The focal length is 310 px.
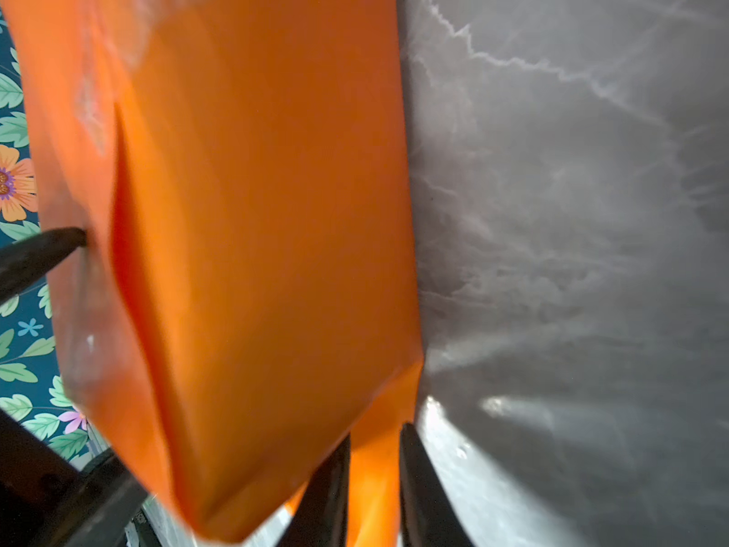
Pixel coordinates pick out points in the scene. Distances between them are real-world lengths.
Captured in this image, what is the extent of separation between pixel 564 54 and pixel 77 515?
213 mm

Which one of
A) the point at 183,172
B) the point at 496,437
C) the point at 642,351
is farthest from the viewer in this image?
the point at 496,437

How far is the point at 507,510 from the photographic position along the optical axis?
94 mm

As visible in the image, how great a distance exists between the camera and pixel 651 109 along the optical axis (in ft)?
0.212

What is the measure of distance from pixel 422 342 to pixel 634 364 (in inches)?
2.16

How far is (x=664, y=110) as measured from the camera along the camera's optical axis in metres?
0.063

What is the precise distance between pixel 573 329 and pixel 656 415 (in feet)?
0.075

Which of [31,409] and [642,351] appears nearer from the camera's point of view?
[642,351]

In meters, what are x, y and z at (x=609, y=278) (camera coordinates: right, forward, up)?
(0.058, 0.072, -0.001)

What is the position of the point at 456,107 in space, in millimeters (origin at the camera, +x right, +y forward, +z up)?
(28, 90, 46)

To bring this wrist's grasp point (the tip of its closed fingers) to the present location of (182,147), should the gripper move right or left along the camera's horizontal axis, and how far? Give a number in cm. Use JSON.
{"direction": "left", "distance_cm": 2.9}

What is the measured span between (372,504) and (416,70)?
0.437 ft

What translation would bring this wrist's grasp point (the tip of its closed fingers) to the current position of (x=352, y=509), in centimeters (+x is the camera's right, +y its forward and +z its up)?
(-0.5, 0.9, -2.6)

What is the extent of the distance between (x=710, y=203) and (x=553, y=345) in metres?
0.042

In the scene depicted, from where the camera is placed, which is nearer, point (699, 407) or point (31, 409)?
point (699, 407)

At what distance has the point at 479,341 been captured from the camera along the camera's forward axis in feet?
0.307

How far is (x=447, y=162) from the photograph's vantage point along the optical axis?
0.094m

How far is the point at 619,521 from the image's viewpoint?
76 millimetres

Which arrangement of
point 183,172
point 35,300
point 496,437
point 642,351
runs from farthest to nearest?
point 35,300 > point 496,437 > point 642,351 > point 183,172

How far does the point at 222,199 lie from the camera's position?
0.168 feet

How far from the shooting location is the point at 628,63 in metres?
0.066

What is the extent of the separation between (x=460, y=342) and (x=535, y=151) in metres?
0.055

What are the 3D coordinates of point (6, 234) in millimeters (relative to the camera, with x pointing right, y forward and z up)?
(-573, 489, 57)

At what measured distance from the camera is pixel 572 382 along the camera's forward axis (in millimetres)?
80

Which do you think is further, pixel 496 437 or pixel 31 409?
pixel 31 409

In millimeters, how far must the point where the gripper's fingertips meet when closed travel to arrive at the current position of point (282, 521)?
125

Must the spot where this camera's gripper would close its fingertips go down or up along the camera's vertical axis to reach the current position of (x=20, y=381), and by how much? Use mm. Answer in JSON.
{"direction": "down", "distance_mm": 124}
